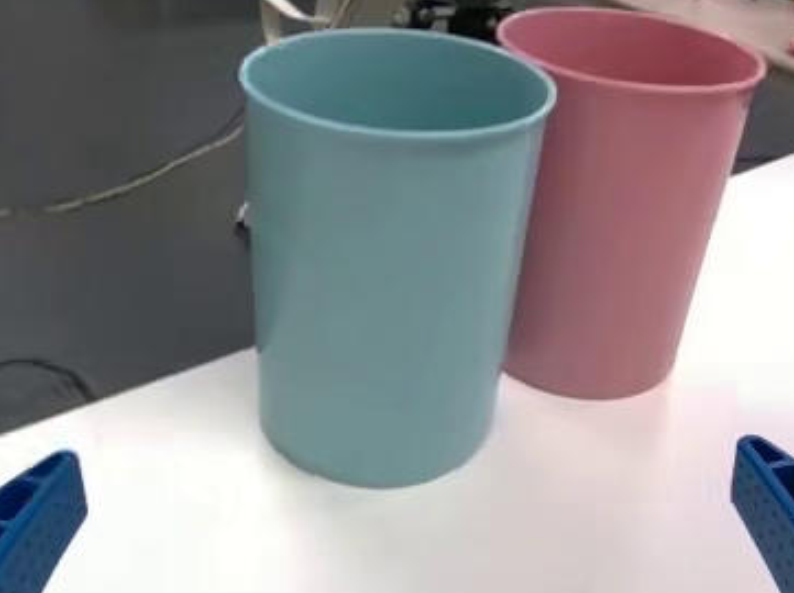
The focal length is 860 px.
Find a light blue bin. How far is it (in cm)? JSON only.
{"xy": [390, 266], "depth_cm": 41.6}
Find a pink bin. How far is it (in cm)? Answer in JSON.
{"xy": [627, 203], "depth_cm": 50.0}
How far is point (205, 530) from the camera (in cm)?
45.8
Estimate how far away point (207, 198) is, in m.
2.57
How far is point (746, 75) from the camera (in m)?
0.53
